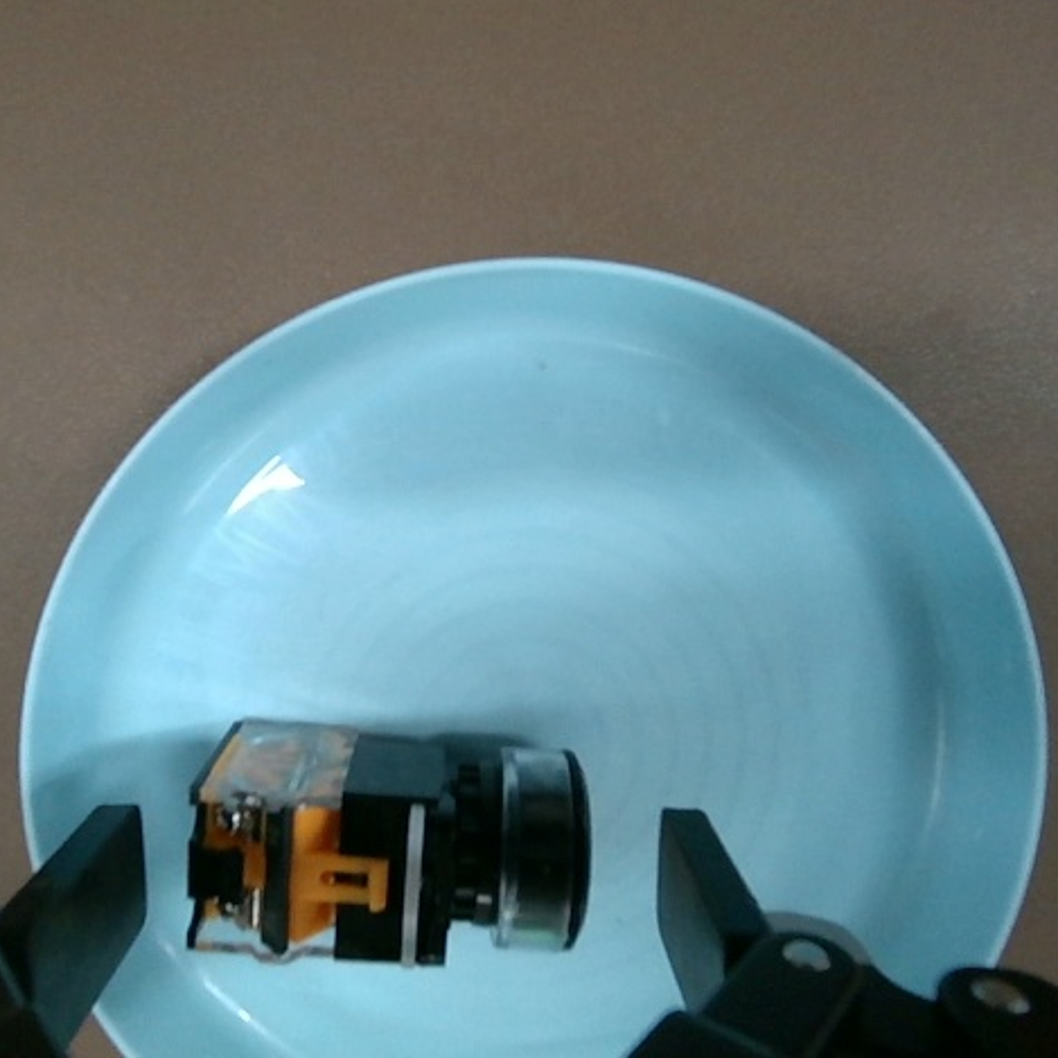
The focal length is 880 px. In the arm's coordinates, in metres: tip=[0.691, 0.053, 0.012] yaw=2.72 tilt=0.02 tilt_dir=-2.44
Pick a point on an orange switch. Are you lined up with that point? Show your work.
Orange switch: pixel (382, 853)
Where the gripper would land: (401, 856)
Offset right in the picture ≈ -0.001 m
Offset up in the picture ≈ 0.010 m
Picture right, in the arm's axes = (cos(yaw), sin(yaw)) = (cos(2.72), sin(2.72)) = (-0.912, 0.409)
Picture up, in the arm's axes = (-sin(yaw), cos(yaw)) = (-0.409, -0.912)
Move = offset right × picture right + offset up × picture up = -0.001 × (-0.912, 0.409) + 0.010 × (-0.409, -0.912) = (-0.003, -0.010) m
New position = tip + move = (0.691, 0.053) + (-0.003, -0.010) = (0.688, 0.043) m
Length of the move = √((-0.003)² + (-0.010)²) = 0.010 m
Lined up (within 0.02 m)? 0.010 < 0.02, so yes
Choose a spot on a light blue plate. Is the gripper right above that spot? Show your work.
Light blue plate: pixel (630, 495)
Where the gripper would land: (401, 856)
Offset right in the picture ≈ 0.044 m
Offset up in the picture ≈ 0.067 m
Picture right, in the arm's axes = (cos(yaw), sin(yaw)) = (cos(2.72), sin(2.72)) = (-0.912, 0.409)
Picture up, in the arm's axes = (-sin(yaw), cos(yaw)) = (-0.409, -0.912)
Move = offset right × picture right + offset up × picture up = 0.044 × (-0.912, 0.409) + 0.067 × (-0.409, -0.912) = (-0.068, -0.043) m
New position = tip + move = (0.691, 0.053) + (-0.068, -0.043) = (0.623, 0.010) m
Length of the move = √((-0.068)² + (-0.043)²) = 0.080 m
Lined up (within 0.02 m)? 0.080 ≥ 0.02, so no
